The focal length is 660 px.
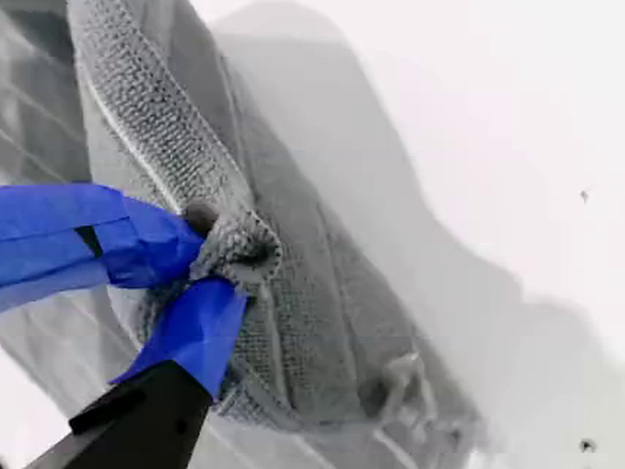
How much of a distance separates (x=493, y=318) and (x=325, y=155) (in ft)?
0.250

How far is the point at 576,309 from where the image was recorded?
0.189 metres

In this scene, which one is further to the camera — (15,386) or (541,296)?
(15,386)

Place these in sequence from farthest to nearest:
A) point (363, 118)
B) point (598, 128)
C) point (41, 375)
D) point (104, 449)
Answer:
1. point (41, 375)
2. point (363, 118)
3. point (598, 128)
4. point (104, 449)

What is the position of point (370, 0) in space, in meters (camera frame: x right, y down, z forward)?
(0.019, -0.075, 0.208)

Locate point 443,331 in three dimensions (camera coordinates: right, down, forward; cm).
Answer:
(4.1, 3.0, 21.2)

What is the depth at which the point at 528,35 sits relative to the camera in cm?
18.4

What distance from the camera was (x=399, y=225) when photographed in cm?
21.5

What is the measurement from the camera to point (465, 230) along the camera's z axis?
0.666 ft

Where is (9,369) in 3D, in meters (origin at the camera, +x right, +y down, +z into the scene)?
(-0.157, 0.070, 0.342)

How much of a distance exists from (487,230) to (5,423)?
0.923ft

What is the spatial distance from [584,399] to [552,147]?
71 millimetres

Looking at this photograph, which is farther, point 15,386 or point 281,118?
point 15,386

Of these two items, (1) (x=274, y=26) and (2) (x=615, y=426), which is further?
(1) (x=274, y=26)

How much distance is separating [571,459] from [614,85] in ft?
0.345

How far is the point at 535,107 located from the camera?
0.186 meters

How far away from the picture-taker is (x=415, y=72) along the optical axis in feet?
0.666

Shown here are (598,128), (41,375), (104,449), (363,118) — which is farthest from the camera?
(41,375)

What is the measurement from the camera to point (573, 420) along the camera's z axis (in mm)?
194

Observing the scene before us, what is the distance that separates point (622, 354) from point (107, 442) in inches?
5.84

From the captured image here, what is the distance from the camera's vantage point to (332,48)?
219 millimetres

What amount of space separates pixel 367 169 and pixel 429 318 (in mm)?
52

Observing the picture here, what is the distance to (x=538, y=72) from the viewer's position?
18.4 centimetres
